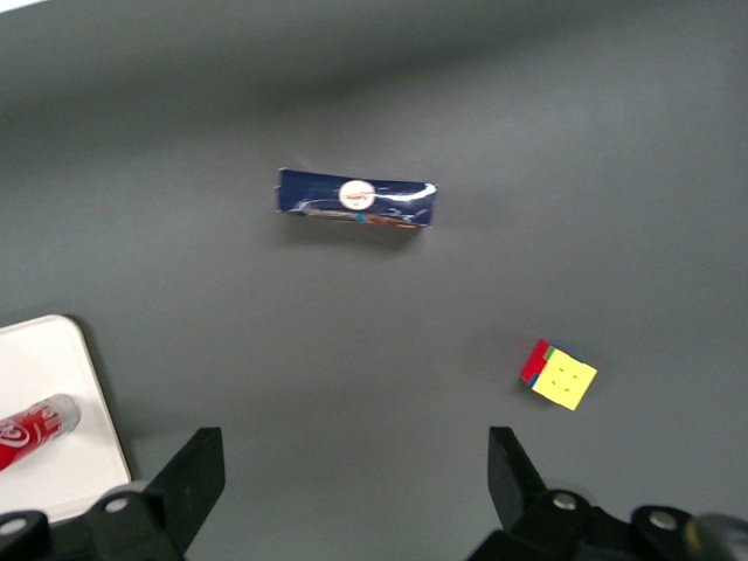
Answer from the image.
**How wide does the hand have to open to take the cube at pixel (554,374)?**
To fit around the cube at pixel (554,374), the fingers should spread 7.3 centimetres.

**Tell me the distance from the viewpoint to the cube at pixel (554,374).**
From where the picture was taken, the cube at pixel (554,374) is about 52.6 centimetres away.

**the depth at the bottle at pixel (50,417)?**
In this image, the depth of the bottle at pixel (50,417) is roughly 55.4 centimetres.

